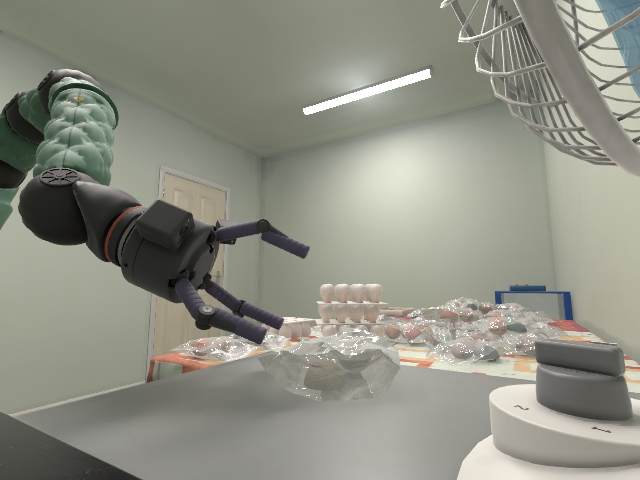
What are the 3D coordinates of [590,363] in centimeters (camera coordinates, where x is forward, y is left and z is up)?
(13.7, -11.0, -5.0)

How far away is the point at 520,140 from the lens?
2.972 metres

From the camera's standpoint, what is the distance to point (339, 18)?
7.061ft

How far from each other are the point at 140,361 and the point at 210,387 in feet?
10.280

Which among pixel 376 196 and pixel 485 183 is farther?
pixel 376 196

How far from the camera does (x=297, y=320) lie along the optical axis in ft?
3.619

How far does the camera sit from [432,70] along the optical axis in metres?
2.602

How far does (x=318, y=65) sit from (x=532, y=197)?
2087mm

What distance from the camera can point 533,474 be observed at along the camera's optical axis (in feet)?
0.387

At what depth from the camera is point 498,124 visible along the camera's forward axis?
10.099ft

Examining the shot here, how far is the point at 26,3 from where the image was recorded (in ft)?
6.689

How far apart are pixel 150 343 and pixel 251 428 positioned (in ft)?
10.622

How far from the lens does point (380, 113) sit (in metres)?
3.332

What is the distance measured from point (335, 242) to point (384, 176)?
893 mm

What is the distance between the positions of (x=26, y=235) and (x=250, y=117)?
6.859 feet

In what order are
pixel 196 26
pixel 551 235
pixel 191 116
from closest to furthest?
pixel 196 26 → pixel 551 235 → pixel 191 116

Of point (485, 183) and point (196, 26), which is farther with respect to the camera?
point (485, 183)

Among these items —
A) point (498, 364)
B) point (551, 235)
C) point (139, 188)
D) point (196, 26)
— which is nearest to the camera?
point (498, 364)

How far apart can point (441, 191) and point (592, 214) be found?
2049 millimetres

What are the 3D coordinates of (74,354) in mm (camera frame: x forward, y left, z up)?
(2492, 1811, -845)

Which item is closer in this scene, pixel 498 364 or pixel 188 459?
pixel 188 459

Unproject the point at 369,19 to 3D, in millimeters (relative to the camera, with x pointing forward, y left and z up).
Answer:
(2160, -317, 1410)

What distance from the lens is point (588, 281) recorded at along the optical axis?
1.433 m
